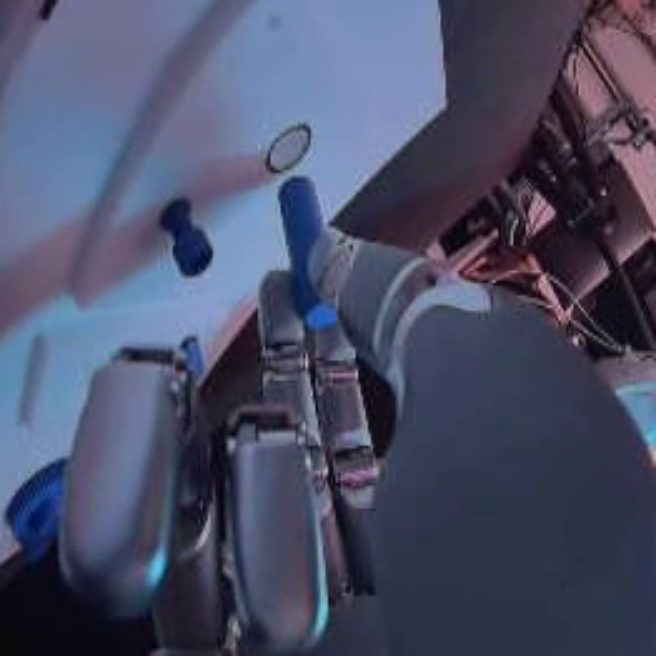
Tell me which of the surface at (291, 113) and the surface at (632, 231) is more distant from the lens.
The surface at (632, 231).
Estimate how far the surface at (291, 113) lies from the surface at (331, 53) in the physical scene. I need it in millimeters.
Around 25 mm.
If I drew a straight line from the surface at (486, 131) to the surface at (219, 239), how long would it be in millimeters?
Around 287 mm.
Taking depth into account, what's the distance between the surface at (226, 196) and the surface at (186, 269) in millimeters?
Around 39 mm.
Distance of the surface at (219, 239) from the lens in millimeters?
Around 162 mm.
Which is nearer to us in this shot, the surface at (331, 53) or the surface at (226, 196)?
The surface at (331, 53).
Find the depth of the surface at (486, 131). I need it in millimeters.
Around 306 mm.
